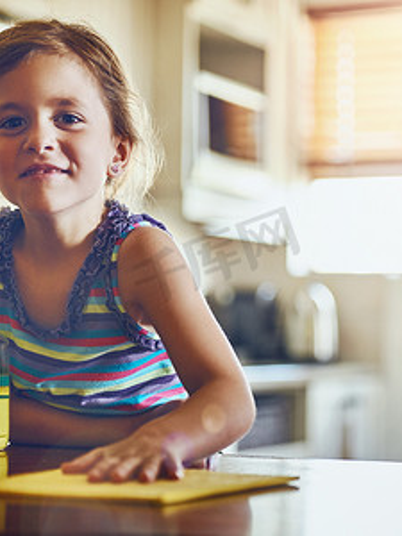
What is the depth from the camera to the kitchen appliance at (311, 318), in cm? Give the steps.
Edges: (311, 282), (311, 361)
Real span parallel to the image plane ≈ 33.6 cm
Apparent span = 361 - 282 = 79 px
Focal length ≈ 1040 px
Distance from the camera = focal length · real span / apparent span = 1040 · 33.6 / 79 = 442.3 cm
